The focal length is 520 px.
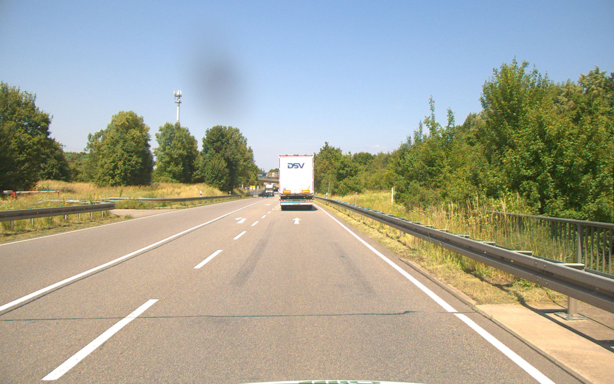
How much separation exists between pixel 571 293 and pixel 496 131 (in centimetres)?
1365

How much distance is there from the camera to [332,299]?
724cm

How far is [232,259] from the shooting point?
11.3m

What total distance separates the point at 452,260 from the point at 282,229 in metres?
10.9

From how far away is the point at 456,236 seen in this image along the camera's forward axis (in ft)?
30.3

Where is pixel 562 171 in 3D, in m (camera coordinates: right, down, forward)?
(7.28, -0.50, 15.00)

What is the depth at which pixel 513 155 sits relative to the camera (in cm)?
1551

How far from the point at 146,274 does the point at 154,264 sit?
3.99 ft

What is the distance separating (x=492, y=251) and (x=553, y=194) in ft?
29.0

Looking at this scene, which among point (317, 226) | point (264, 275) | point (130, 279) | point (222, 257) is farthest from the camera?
point (317, 226)

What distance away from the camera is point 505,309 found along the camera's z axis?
649cm

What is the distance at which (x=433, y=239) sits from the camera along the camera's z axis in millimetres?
11030

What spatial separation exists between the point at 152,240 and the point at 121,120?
61435 mm

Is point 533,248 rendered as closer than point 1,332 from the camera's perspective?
No

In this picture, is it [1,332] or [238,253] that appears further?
[238,253]

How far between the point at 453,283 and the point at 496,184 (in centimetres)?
891

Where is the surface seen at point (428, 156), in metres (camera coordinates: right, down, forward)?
(6.13, -1.60, 27.31)

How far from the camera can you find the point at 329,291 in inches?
309

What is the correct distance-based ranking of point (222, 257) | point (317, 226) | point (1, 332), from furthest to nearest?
point (317, 226) → point (222, 257) → point (1, 332)

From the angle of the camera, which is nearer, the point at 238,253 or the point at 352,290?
the point at 352,290

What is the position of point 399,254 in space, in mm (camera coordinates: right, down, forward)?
(2103, 1513, 12431)

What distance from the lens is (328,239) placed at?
1604 cm

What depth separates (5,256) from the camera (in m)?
11.6
